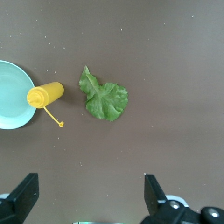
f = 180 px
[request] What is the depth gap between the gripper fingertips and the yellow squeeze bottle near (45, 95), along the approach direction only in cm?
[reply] About 23.7 cm
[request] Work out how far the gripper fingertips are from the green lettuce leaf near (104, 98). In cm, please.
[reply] About 36.9 cm
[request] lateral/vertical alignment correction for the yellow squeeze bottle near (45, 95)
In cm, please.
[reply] 11.5 cm left, 7.1 cm up
